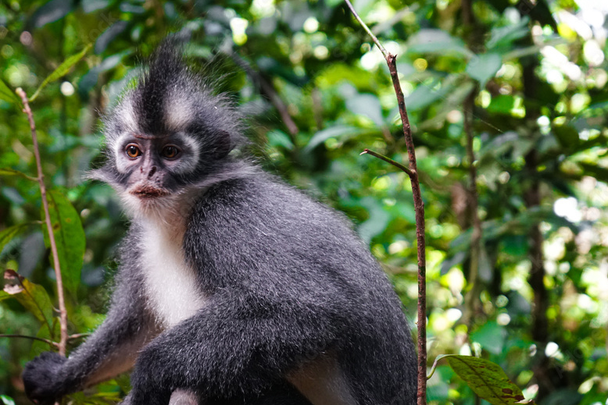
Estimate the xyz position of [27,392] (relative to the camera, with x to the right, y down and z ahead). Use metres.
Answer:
(-1.76, 1.21, 4.20)

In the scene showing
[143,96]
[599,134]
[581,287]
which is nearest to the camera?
[143,96]

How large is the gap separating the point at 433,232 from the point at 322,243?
4.53m

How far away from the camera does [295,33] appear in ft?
22.5

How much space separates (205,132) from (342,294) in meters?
1.56

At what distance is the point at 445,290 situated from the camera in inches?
301

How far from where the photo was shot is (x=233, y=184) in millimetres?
4355

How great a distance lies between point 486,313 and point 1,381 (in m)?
5.02

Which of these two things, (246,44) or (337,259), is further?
(246,44)

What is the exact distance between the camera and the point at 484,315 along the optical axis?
19.1 ft

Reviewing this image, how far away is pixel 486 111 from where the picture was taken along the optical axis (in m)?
5.67

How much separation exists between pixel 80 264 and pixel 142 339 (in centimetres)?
83

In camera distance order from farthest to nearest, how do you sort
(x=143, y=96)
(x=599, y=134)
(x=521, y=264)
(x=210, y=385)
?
(x=521, y=264) > (x=599, y=134) > (x=143, y=96) > (x=210, y=385)

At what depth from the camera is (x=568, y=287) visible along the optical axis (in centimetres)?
831

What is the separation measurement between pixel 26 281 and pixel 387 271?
259 cm

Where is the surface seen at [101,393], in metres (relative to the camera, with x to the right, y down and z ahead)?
(-1.29, 1.22, 4.22)

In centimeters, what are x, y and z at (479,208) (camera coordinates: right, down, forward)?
(169, 6, 650)

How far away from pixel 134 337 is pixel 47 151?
3269 millimetres

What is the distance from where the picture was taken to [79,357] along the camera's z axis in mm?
4408

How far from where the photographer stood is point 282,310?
3.56 meters

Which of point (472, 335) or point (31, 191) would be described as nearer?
point (472, 335)

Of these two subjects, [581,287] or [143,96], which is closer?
[143,96]

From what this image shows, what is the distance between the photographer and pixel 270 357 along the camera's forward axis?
11.5ft
